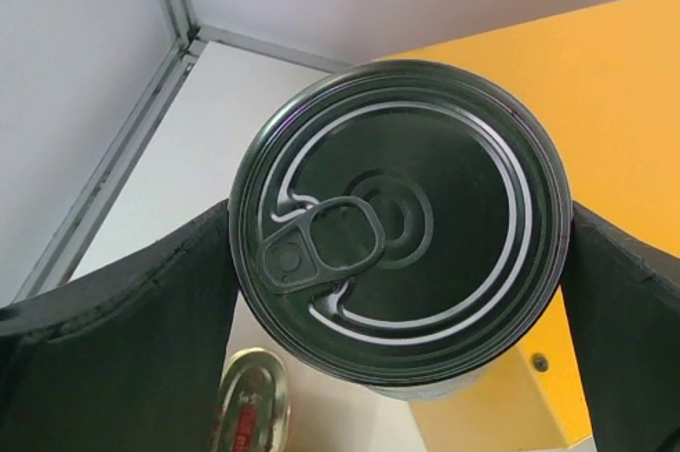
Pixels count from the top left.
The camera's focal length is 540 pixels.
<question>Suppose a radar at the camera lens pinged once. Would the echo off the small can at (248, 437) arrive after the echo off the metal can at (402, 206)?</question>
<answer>yes</answer>
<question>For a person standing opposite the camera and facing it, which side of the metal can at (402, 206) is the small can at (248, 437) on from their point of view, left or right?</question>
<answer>right</answer>
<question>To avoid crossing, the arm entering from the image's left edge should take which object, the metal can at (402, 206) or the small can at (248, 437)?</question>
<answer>the small can</answer>
